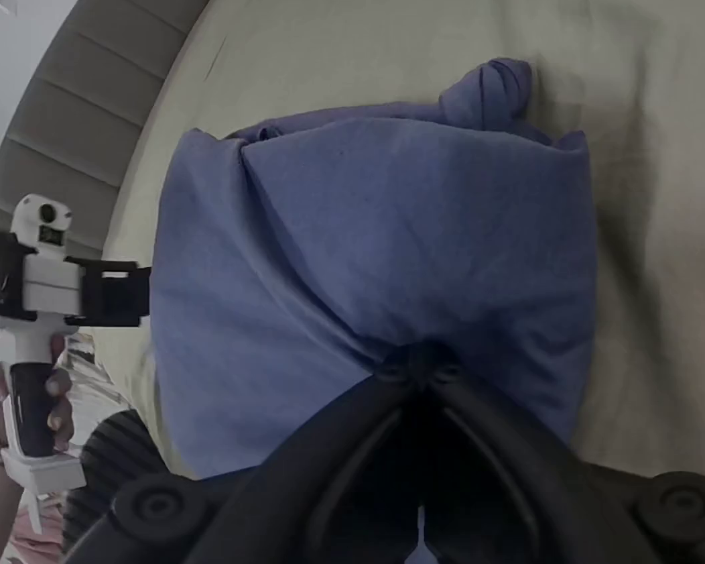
(1) How far is it from the point at <374, 444> over to the shirt at <371, 275>?
Solution: 49 mm.
(2) the shirt at <371, 275> or the point at <374, 444> nearer to camera
Solution: The point at <374, 444>.
(3) From where this photo was taken, how far away is the point at <394, 86>?
Solution: 163 mm.
